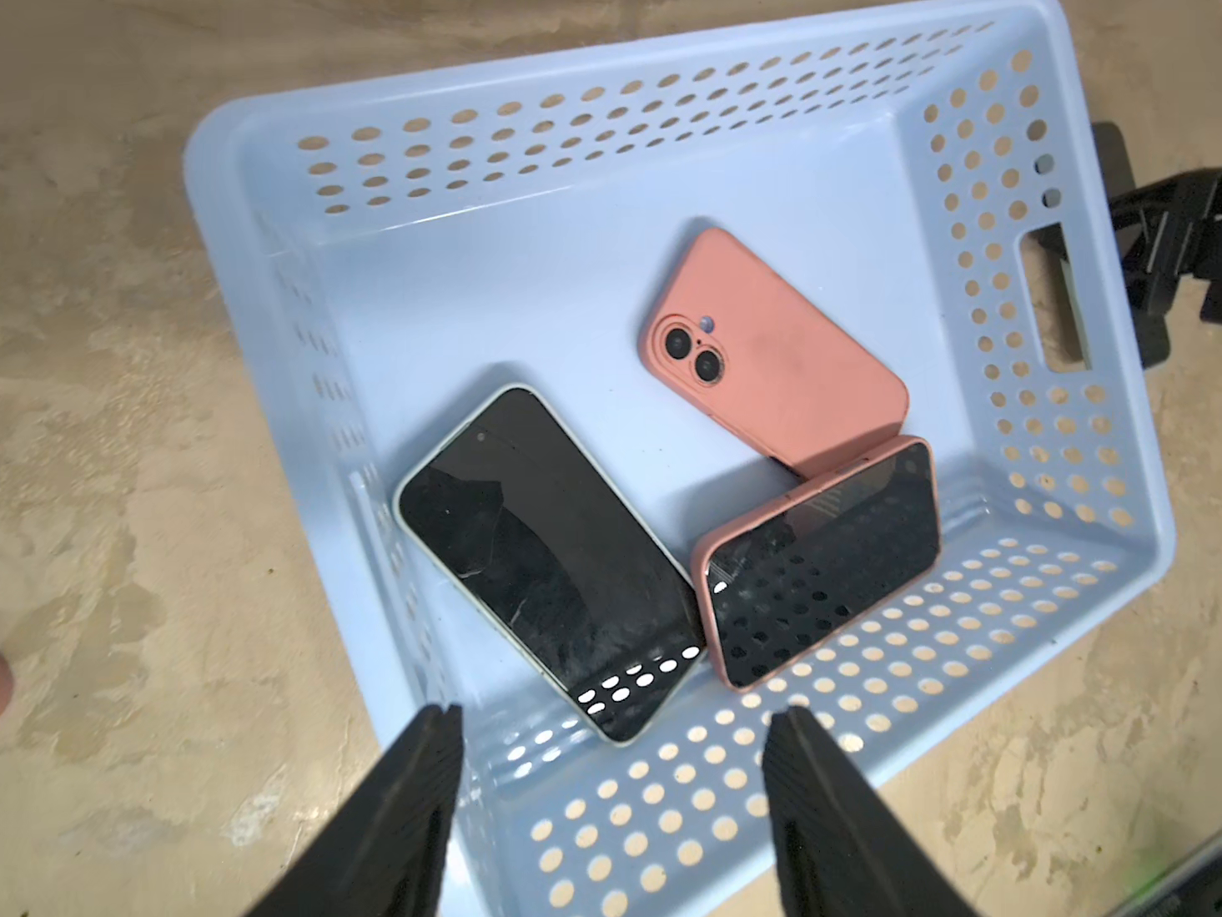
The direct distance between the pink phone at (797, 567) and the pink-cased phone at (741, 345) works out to 101mm.
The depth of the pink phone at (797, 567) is 262mm.
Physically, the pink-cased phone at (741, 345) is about 131mm in length.
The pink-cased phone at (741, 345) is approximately 74mm in width.
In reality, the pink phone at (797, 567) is 69mm wide.
